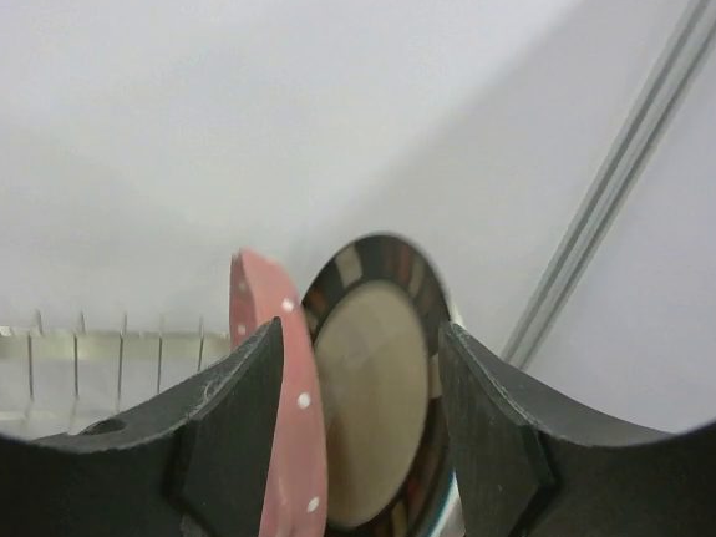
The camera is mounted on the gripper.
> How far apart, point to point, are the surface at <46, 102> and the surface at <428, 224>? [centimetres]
34.0
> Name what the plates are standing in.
A white wire rack, apparently a dish rack.
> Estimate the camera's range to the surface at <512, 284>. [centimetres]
59.2
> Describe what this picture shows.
Two dark gripper fingers are in front of a pink plate with white spots and a plate with a dark patterned rim, standing upright by a white wire rack against a pale wall.
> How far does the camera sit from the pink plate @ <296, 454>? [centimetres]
23.0
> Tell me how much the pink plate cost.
Can't tell from the photo.
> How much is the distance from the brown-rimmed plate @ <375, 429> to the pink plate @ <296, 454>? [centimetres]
8.1
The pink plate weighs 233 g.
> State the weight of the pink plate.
The pink plate weighs 233 g.
